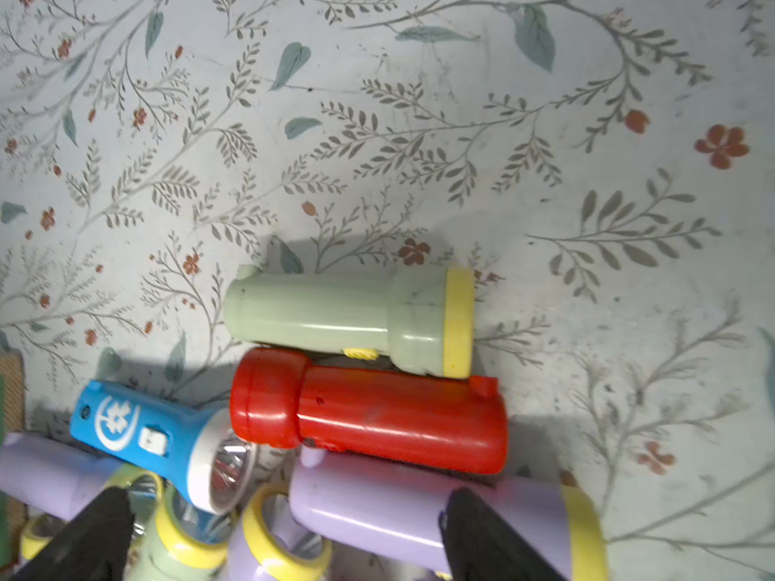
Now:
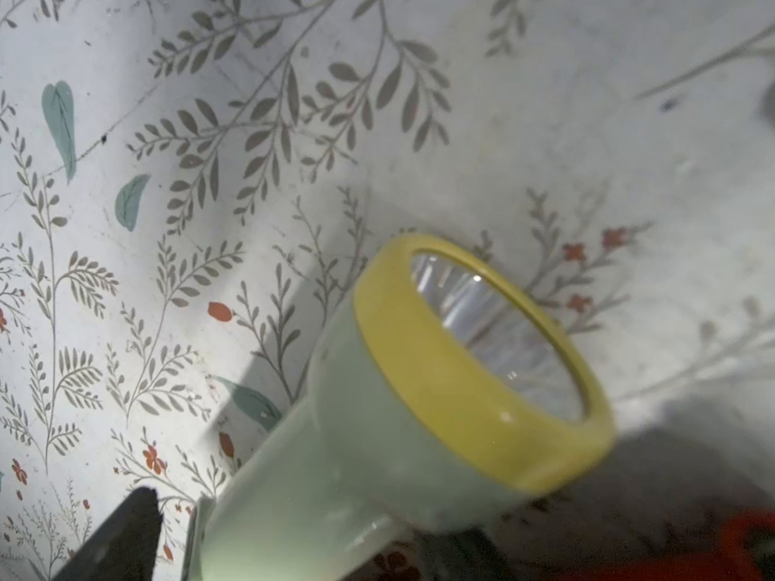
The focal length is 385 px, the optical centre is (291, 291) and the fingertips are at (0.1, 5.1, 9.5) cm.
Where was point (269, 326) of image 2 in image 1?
[331, 231]
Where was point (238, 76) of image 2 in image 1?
[399, 120]
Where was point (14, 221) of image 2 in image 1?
[210, 79]
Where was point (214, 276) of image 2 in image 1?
[319, 190]
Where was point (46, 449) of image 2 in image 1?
[95, 216]
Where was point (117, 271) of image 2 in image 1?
[261, 151]
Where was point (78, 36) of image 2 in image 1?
[335, 40]
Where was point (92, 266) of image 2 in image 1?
[246, 138]
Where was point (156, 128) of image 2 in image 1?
[343, 108]
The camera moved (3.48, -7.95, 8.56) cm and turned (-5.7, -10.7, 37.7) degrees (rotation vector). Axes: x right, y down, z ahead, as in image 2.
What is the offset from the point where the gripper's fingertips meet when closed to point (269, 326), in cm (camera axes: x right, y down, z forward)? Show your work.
Same point in image 1: (331, 231)
Lens distortion: small
Corrected for the turn = (331, 231) rotated by (5.7, 10.7, -37.7) degrees = (342, 155)
Parallax in y = 155 - 326 = -171 px
Pixels from centre = 155 - 291 = -136 px
Depth = (focal length · move down - pixels from centre · move ahead) / parallax = (385 · (-7.95) - (-136) · 8.56) / (-171) = (-3060.75 - (-1164.16)) / (-171) = -1896.59 / (-171) = 11.1 cm
Right of the camera = (x - centre x) · depth / focal length = (269 - 291) · 11.1 / 385 = -0.6 cm
Down from the camera = (y - centre y) · depth / focal length = (326 - 291) · 11.1 / 385 = 1.0 cm
From the fingertips = (right, down, depth) - fingertips = (-0.6, 1.0, 11.1) - (0.1, 5.1, 9.5) = (-0.7, -4.1, 1.6) cm
Between the fingers? no
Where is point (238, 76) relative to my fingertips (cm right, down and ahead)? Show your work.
Same point in image 1: (399, 120)
Lens distortion: small, but non-square pixels can throw off triangulation
Estimated depth ≈ 9.9 cm
Right of the camera ≈ -1.4 cm
Down from the camera ≈ -5.1 cm
From the fingertips = (right, down, depth) - fingertips = (-1.4, -5.1, 9.9) - (0.1, 5.1, 9.5) = (-1.5, -10.2, 0.4) cm
Between the fingers? no
